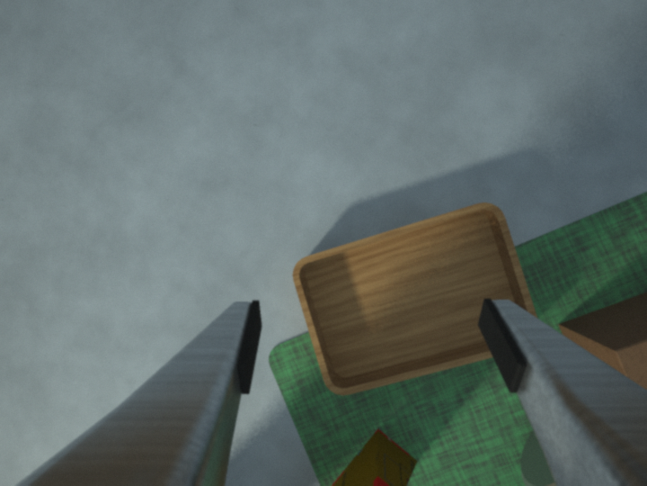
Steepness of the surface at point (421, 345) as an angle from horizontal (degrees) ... 0
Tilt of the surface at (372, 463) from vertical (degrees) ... 0
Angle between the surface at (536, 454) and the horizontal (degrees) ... 90
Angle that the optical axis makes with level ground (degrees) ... 82
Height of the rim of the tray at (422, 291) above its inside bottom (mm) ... 24
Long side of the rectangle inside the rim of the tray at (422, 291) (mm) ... 148
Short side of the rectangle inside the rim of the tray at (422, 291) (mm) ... 97
